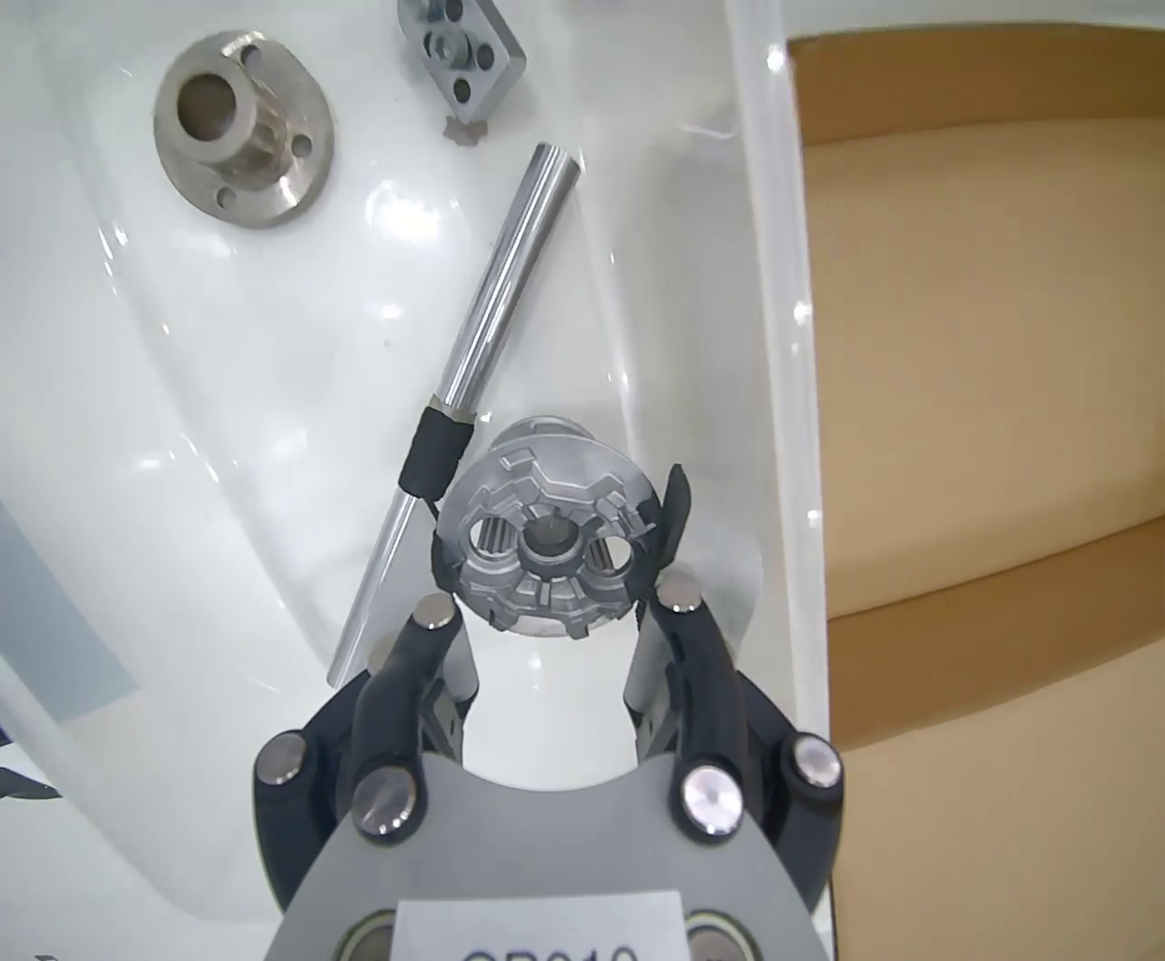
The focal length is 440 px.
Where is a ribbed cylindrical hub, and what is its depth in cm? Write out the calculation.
Location: (537, 510)
Edge pixels: (466, 471), (637, 599)
Apparent size = √((637 - 466)² + (599 - 471)²) = 214 px
Actual size ≈ 5.4 cm
Distance from the camera = focal length × actual size / apparent size = 440 × 5.4 / 214 = 11.1 cm
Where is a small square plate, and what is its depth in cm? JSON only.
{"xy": [460, 45], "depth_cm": 11.6}
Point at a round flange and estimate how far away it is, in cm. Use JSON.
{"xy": [241, 150], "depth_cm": 12.1}
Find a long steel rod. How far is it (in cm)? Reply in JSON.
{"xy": [496, 300], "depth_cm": 15.2}
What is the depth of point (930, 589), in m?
0.214
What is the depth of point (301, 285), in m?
0.152
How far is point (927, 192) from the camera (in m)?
0.155
